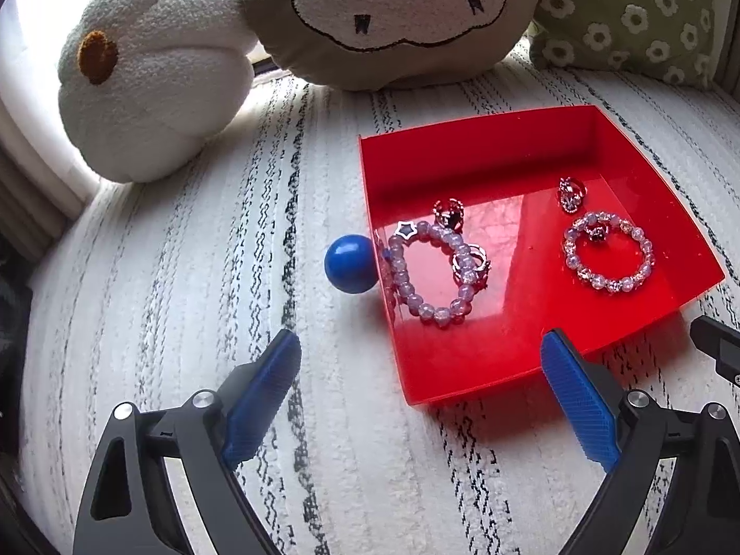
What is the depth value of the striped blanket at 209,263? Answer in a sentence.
The depth is 24.2 cm.

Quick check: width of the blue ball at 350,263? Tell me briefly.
Looks like 3.0 cm.

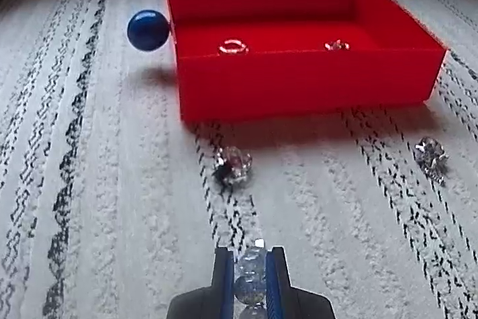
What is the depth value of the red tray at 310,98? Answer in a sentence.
The depth is 28.5 cm.

